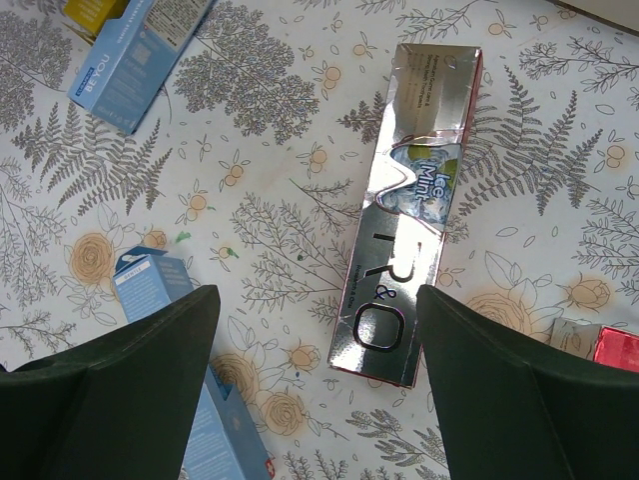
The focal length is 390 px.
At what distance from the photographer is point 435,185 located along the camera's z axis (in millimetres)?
208

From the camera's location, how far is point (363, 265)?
0.21 metres

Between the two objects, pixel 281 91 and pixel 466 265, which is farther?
pixel 281 91

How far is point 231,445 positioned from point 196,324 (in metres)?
0.13

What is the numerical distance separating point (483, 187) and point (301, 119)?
130 mm

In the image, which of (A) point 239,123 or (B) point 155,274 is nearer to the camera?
(B) point 155,274

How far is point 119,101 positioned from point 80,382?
269 millimetres

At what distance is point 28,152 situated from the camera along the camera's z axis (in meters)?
0.33

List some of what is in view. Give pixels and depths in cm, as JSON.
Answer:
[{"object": "fern-printed table", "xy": [280, 150], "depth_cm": 27.5}, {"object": "mirrored silver carton", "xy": [414, 210], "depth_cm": 20.9}]

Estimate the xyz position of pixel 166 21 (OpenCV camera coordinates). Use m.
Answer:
(-0.110, -0.160, 0.279)

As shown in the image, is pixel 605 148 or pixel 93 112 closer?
pixel 605 148

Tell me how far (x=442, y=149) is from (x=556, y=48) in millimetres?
111

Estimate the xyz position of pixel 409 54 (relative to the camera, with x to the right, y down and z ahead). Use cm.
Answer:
(5.0, -10.6, 21.8)

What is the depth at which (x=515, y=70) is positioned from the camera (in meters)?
0.24

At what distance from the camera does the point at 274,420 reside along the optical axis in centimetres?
25.4

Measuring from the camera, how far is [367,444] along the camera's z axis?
9.41 inches

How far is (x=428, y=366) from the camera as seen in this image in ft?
0.44

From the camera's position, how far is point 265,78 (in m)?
0.28
